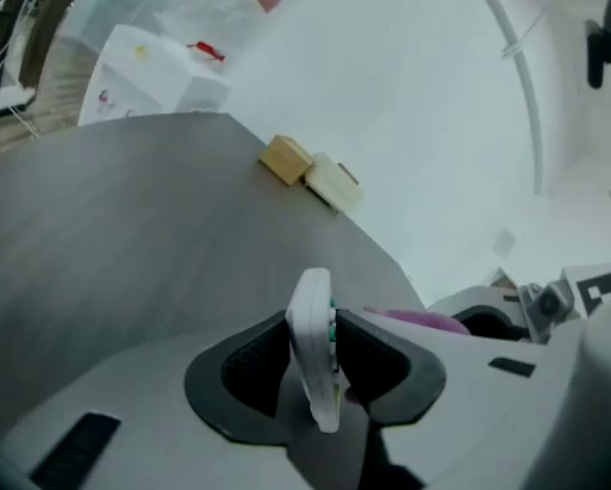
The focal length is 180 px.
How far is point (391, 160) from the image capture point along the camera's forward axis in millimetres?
653

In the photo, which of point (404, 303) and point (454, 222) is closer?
point (404, 303)

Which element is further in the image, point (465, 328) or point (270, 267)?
point (270, 267)

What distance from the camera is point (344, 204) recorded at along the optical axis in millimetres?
627

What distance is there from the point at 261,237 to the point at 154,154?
176mm

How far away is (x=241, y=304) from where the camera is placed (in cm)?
15.1

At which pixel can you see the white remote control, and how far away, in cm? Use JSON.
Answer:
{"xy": [310, 315], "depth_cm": 8.9}

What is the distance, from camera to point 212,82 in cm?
31.7

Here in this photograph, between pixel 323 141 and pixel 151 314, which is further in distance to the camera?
pixel 323 141

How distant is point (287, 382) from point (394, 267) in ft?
2.907

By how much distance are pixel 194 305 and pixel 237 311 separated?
0.036m

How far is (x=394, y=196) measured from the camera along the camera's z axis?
0.761m

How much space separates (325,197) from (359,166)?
0.712 ft

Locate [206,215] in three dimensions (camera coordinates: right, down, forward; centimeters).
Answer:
(-11.0, -3.1, 18.4)

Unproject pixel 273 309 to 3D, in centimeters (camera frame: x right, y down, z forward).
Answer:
(-3.2, 6.4, 17.4)

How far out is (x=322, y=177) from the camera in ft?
1.840

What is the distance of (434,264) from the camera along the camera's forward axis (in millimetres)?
1107

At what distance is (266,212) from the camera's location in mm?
288
